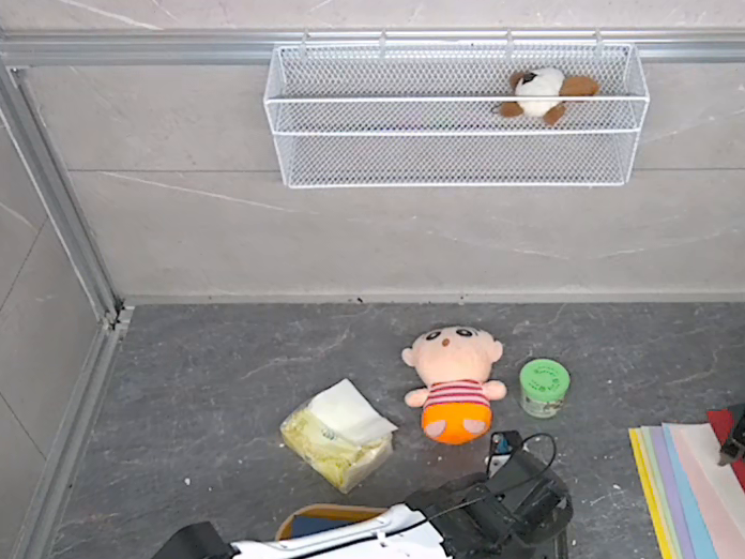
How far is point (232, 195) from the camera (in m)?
1.114
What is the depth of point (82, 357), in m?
1.228
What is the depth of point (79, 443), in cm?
108.9
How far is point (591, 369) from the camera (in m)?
1.141
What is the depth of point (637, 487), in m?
1.017
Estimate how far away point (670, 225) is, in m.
1.154
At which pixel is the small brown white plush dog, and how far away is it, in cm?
(528, 82), 89.3 cm
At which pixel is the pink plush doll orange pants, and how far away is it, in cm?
(455, 360), 105.0 cm
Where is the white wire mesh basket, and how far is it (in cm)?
(511, 114), 90.2 cm
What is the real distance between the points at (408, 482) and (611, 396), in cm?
32.1
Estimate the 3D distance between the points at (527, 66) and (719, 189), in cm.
36.2
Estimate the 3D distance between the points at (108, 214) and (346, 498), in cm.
55.3
